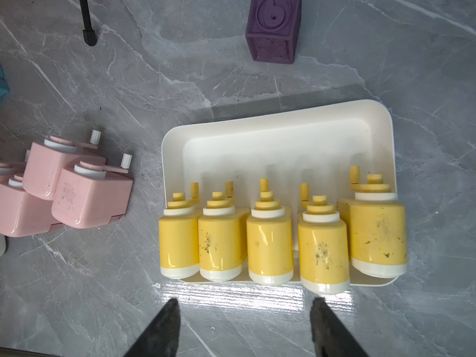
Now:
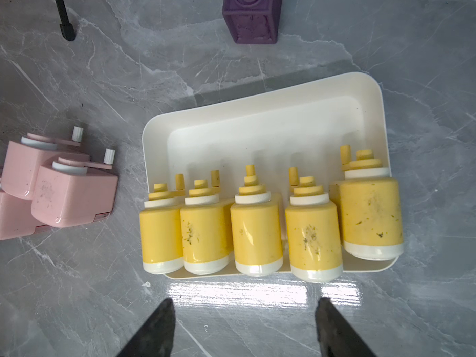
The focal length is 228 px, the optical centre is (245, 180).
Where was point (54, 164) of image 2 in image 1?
[76, 168]
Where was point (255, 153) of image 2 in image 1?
[268, 166]
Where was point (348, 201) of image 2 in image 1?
[358, 221]
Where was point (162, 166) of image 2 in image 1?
[178, 174]
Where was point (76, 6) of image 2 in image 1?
[99, 12]
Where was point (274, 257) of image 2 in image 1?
[286, 269]
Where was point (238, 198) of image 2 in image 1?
[254, 212]
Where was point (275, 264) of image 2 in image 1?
[287, 275]
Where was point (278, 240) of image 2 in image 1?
[290, 252]
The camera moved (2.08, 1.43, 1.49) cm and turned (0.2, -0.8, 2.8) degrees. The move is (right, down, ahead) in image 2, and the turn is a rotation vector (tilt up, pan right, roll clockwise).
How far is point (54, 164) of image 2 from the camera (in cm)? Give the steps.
Same point in image 1: (76, 168)
Lens distortion: small
With the camera's turn undone = (76, 168) rotated by (-0.2, 0.8, -2.8) degrees = (81, 177)
Parallax in x = 81 − 54 = 27 px
Pixels from centre = 81 − 245 = -164 px
Depth = (focal length × move right − pixels from centre × move ahead) ÷ parallax = (228 × 2.08 − (-164) × 1.49) ÷ 27 = (474.24 − (-244.36)) ÷ 27 = 718.6 ÷ 27 = 26.6 cm
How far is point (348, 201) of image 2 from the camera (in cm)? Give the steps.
Same point in image 1: (358, 221)
Lens distortion: small
With the camera's turn undone = (358, 221) rotated by (-0.2, 0.8, -2.8) degrees = (364, 216)
Parallax in x = 364 − 348 = 16 px
Pixels from centre = 364 − 245 = 119 px
Depth = (focal length × move right − pixels from centre × move ahead) ÷ parallax = (228 × 2.08 − 119 × 1.49) ÷ 16 = (474.24 − 177.31) ÷ 16 = 296.93 ÷ 16 = 18.6 cm
